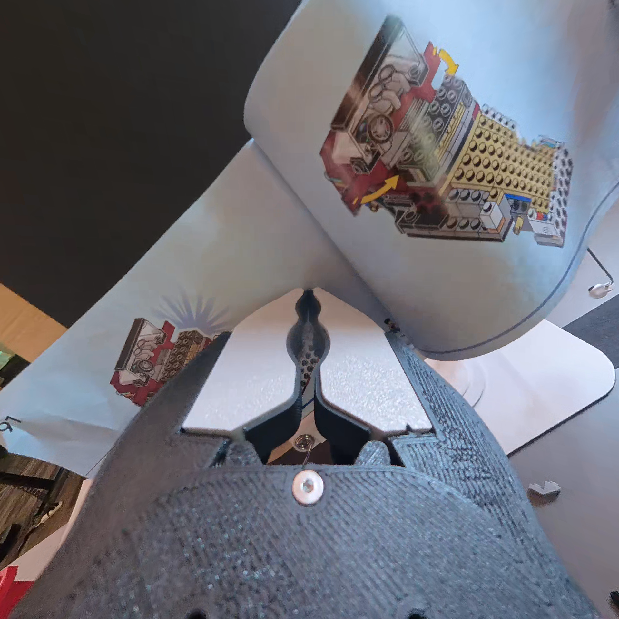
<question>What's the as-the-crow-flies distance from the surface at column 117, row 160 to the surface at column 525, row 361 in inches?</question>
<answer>~13.2 in</answer>
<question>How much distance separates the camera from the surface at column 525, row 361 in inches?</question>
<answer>~9.6 in</answer>
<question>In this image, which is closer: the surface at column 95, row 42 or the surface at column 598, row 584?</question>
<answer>the surface at column 95, row 42</answer>
